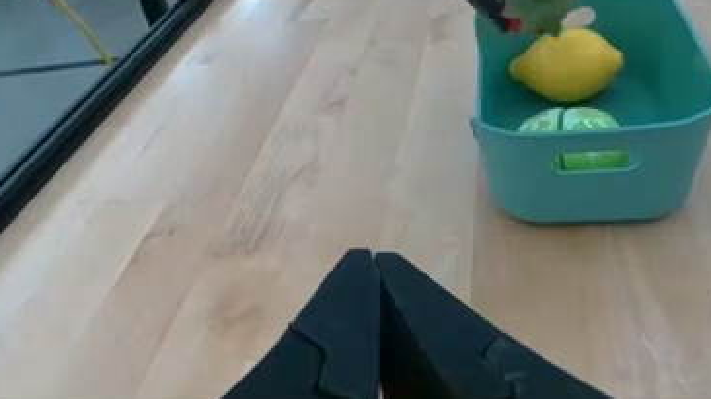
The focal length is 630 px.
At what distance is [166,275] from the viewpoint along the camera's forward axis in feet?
1.088

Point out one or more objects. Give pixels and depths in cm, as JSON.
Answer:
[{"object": "yellow lemon", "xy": [565, 65], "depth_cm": 35.1}]

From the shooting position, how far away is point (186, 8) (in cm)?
63.3

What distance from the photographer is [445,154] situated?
1.213 ft

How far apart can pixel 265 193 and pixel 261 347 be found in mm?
115

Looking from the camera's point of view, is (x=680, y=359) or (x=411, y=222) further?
(x=411, y=222)

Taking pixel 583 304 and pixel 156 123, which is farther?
pixel 156 123

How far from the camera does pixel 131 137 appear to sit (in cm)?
46.3

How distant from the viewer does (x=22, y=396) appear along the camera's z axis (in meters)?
0.284

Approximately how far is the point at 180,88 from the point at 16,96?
2550mm

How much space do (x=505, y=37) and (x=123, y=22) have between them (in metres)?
3.107

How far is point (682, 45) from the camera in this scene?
315 mm

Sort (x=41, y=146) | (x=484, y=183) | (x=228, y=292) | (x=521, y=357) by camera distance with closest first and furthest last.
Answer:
(x=521, y=357), (x=228, y=292), (x=484, y=183), (x=41, y=146)

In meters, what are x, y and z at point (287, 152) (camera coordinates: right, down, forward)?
(-0.044, -0.030, 0.403)

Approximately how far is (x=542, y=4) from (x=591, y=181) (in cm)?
8.9

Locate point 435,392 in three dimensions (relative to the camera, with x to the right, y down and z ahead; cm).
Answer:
(0.9, 2.1, 7.1)

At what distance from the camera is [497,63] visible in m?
0.376

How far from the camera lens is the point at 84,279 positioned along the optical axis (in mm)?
342
